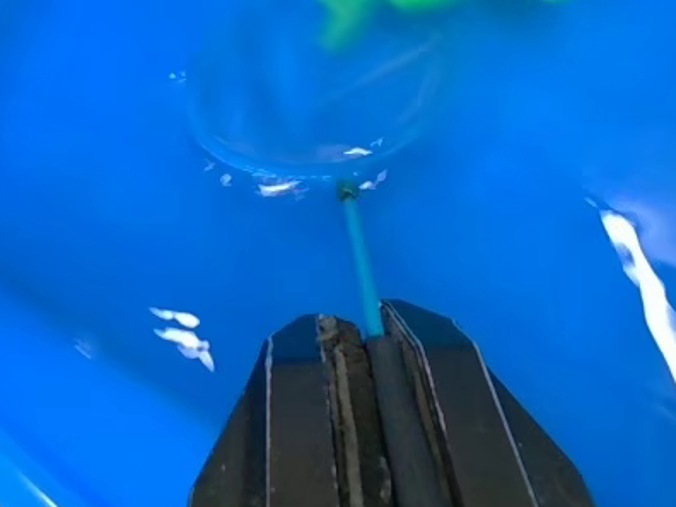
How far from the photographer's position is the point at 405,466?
6.1 centimetres

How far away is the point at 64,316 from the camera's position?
0.156 m

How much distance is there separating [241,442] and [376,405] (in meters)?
0.015

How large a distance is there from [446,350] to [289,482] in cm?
2.5

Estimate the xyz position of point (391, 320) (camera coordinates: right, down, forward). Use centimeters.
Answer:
(0.7, 0.9, 8.6)

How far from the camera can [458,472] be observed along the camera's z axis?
0.060 meters

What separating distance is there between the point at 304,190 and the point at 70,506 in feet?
0.265

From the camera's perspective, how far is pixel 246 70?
0.161 m

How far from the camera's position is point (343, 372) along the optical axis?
7.4 cm

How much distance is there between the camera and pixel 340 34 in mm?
157

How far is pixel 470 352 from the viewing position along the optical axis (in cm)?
7.4

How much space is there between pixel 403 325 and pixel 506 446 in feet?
0.074

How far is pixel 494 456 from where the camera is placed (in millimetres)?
61

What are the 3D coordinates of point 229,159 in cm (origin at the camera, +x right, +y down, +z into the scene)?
(-2.5, -2.2, 15.7)

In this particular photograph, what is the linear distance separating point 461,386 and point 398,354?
0.010 metres

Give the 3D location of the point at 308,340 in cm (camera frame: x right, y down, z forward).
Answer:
(-0.4, 1.0, 7.8)

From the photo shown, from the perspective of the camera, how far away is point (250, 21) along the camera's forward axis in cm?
16.4
